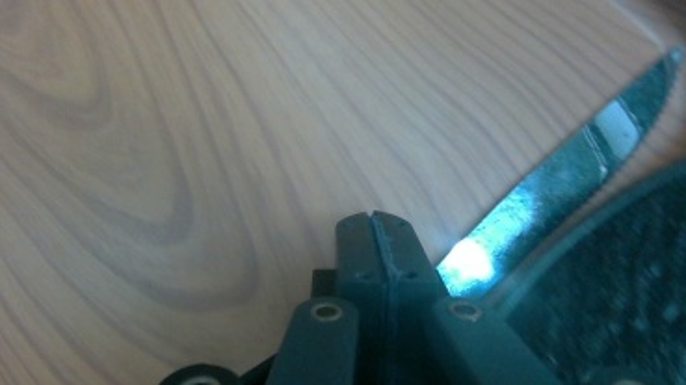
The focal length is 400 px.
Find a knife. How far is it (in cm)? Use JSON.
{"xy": [580, 166], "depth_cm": 10.8}
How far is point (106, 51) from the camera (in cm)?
12.6
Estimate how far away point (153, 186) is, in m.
0.120
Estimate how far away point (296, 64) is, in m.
0.119
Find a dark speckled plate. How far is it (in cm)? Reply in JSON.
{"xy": [618, 302], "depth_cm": 8.0}
